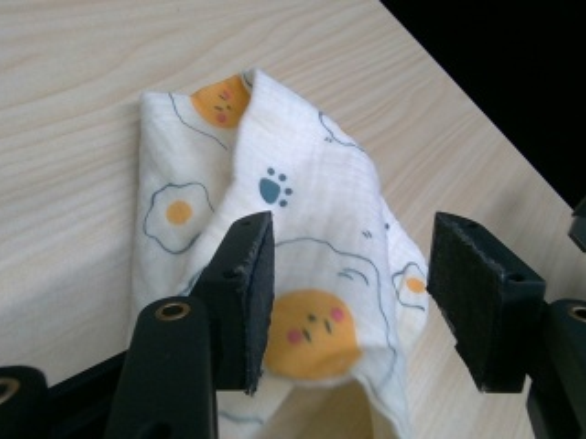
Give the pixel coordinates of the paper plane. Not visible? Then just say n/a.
n/a
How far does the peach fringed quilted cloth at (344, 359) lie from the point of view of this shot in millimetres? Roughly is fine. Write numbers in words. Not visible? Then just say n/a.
n/a
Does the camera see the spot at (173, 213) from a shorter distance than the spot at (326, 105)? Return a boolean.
True
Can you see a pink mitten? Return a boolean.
False
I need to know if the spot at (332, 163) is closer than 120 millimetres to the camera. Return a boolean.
False
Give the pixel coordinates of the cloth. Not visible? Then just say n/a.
(315, 200)
